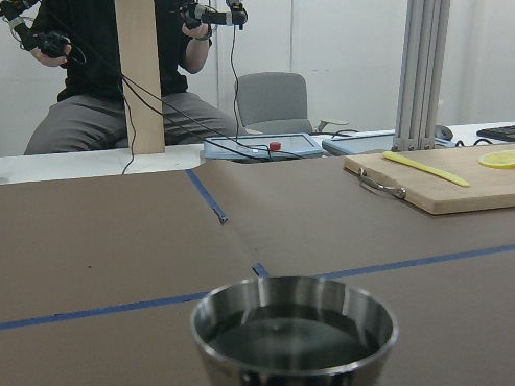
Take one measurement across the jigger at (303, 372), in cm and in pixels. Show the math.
Real size ≈ 5.6 cm
Endpoints: (207, 372), (379, 372)
Size in the image = 379 - 207 = 172 px
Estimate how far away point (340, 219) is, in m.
0.55
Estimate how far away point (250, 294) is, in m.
0.20
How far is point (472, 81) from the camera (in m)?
2.67
